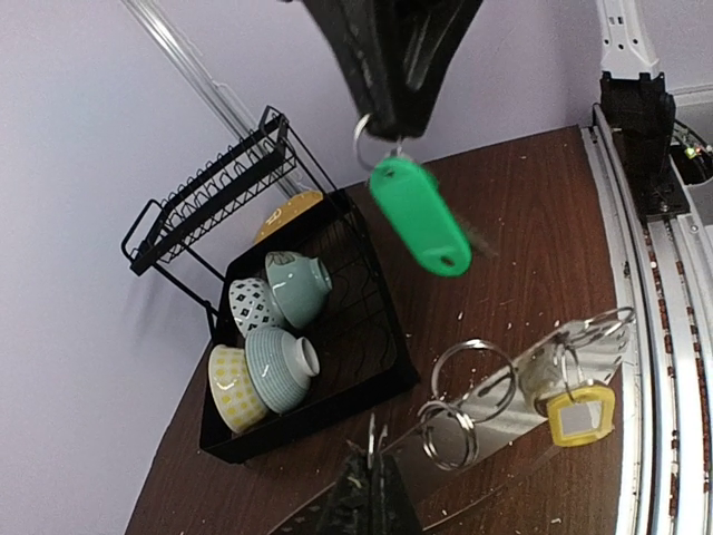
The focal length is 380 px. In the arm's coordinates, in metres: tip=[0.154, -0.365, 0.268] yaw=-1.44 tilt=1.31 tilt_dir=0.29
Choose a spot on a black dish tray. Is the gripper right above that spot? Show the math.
Black dish tray: at (354, 334)
Where the gripper would land: below the image
Gap right in the image ≈ -0.164 m
Gap up in the image ≈ 0.278 m
Image right, in the arm's axes = (cos(yaw), sin(yaw)) = (cos(-1.44), sin(-1.44)) = (0.130, -0.991)
Image up, in the arm's axes = (-sin(yaw), cos(yaw)) = (0.991, 0.130)
Move = gap right × image right + gap up × image up = -0.164 × (0.130, -0.991) + 0.278 × (0.991, 0.130) = (0.254, 0.199) m
New position = tip + move = (0.154, -0.365) + (0.254, 0.199) = (0.408, -0.166) m
Distance to move = √(0.254² + 0.199²) = 0.323 m
Lined up (within 0.02 m)? 0.323 ≥ 0.02, so no
